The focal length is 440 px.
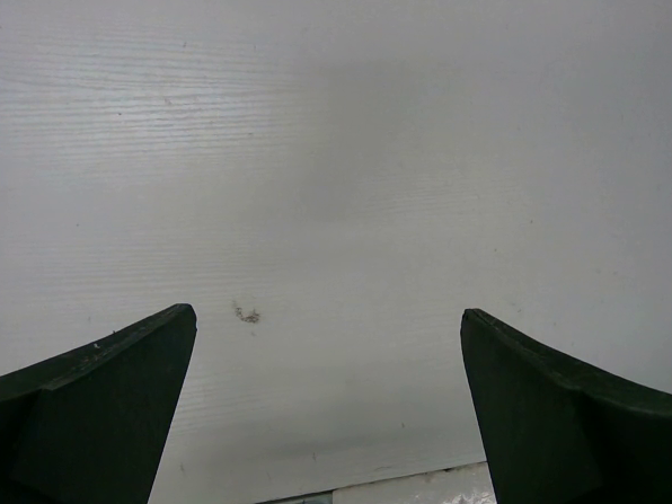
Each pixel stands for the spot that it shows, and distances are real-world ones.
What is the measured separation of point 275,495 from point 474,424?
0.164 metres

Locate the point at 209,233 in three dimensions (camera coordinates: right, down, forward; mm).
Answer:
(-88, -12, 308)

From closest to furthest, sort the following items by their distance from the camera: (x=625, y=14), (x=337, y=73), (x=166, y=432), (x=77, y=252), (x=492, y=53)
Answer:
(x=166, y=432)
(x=77, y=252)
(x=337, y=73)
(x=492, y=53)
(x=625, y=14)

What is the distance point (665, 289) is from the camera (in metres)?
0.380

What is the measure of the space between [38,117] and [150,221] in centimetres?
9.5

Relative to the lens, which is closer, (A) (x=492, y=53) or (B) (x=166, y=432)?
(B) (x=166, y=432)

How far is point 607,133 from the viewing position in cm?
36.7

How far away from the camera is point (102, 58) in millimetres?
294

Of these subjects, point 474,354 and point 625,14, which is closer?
point 474,354

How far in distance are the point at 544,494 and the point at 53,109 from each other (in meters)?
0.335

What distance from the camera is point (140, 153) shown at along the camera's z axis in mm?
299

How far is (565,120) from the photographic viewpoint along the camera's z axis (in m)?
0.359

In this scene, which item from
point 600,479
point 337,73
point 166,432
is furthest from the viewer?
point 337,73

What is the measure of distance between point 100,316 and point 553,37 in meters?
0.403

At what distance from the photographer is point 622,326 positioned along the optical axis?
372mm

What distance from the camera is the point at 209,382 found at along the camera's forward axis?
0.309 metres

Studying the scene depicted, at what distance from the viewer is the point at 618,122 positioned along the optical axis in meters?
0.369

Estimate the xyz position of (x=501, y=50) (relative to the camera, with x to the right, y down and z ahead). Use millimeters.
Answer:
(130, -159, 347)

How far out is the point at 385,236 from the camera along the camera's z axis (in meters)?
0.332

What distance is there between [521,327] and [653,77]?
0.803 feet

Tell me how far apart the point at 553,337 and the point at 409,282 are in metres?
0.135

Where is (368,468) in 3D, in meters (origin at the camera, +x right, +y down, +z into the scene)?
(0.025, 0.166, 0.332)

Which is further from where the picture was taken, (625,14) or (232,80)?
(625,14)
